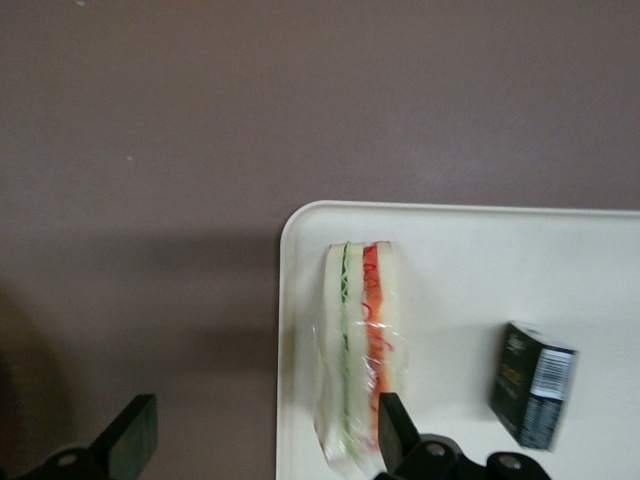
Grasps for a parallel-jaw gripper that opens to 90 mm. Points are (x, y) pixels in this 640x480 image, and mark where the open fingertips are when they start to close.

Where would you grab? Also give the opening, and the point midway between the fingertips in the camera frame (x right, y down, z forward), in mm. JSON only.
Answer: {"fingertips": [[479, 354], [575, 385]], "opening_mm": 73, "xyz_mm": [148, 90, 278]}

